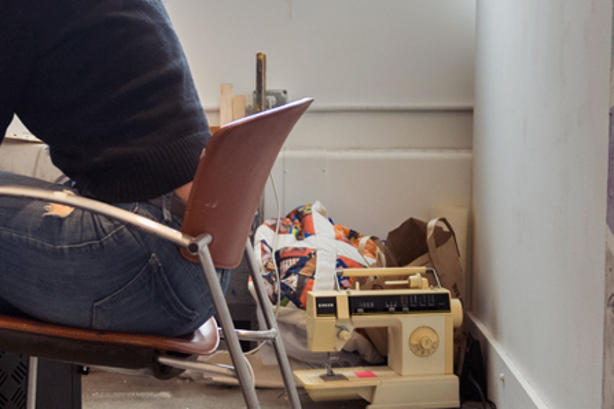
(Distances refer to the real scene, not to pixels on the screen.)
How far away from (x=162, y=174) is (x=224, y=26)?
1737mm

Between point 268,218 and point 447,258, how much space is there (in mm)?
542

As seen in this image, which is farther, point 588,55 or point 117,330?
point 588,55

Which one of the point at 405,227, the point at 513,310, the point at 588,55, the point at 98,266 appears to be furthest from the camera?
the point at 405,227

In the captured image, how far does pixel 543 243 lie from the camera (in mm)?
1956

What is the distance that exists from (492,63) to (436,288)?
0.62 metres

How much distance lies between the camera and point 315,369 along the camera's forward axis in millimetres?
2469

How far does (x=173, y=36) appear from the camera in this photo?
1.36m

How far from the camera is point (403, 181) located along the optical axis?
9.69 feet

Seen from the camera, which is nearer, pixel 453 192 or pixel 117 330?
pixel 117 330

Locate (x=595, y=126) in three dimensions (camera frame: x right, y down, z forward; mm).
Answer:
(460, -126, 1577)

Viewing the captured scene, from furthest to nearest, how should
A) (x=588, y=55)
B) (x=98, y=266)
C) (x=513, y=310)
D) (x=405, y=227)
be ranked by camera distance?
(x=405, y=227), (x=513, y=310), (x=588, y=55), (x=98, y=266)

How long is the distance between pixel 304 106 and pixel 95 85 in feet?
0.93

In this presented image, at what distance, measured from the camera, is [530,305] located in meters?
2.06

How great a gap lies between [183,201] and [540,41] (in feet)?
3.23

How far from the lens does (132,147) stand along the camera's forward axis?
1.26m

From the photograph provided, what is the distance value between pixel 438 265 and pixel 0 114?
1688mm

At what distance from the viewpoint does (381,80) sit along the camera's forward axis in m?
2.98

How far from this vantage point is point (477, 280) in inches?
110

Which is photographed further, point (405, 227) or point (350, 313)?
point (405, 227)

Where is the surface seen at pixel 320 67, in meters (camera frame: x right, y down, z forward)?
(0.04, -0.42, 2.97)

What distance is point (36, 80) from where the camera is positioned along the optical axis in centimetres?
128

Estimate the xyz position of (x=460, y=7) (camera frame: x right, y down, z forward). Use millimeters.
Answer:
(470, -607, 2960)
